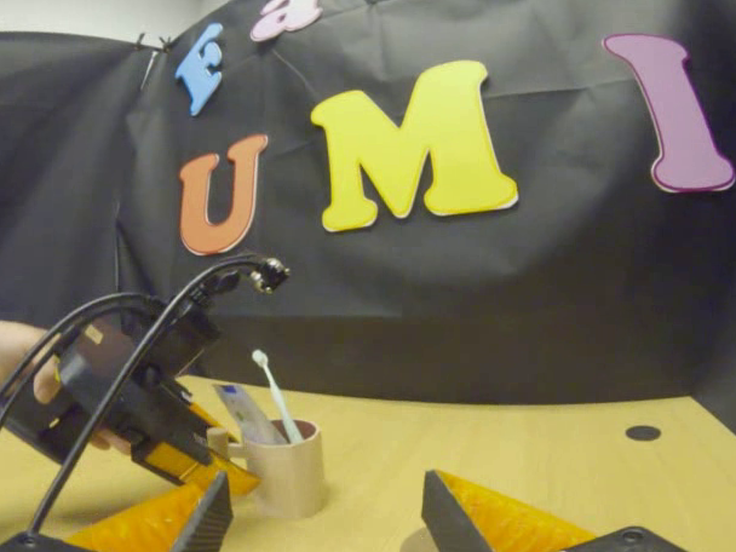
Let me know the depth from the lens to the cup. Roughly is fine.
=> 32 cm
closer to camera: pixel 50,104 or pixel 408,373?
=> pixel 408,373
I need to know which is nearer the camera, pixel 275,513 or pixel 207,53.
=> pixel 275,513
